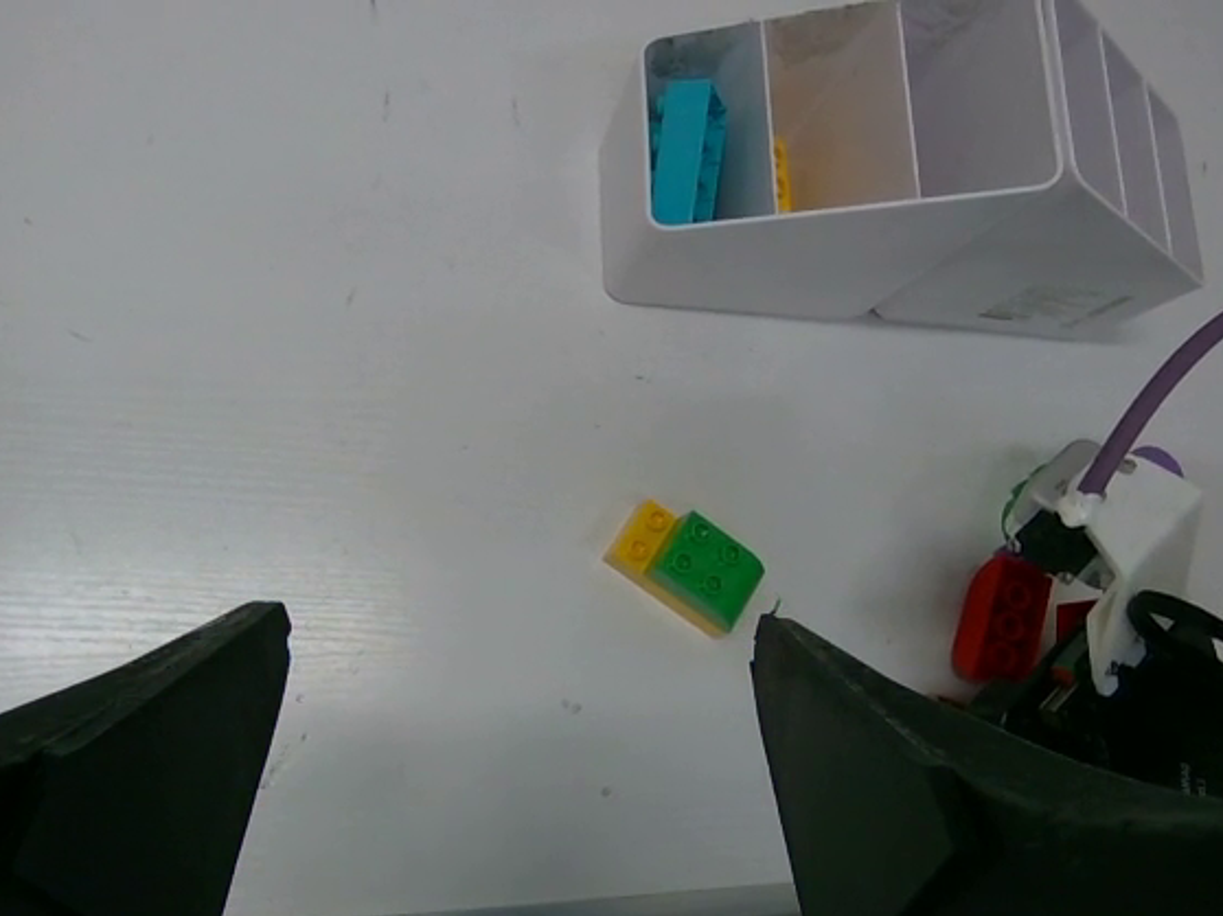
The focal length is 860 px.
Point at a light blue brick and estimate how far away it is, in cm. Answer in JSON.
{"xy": [682, 147], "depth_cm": 36.0}
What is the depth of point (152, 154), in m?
0.388
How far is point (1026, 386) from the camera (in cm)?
47.0
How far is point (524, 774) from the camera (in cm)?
37.4
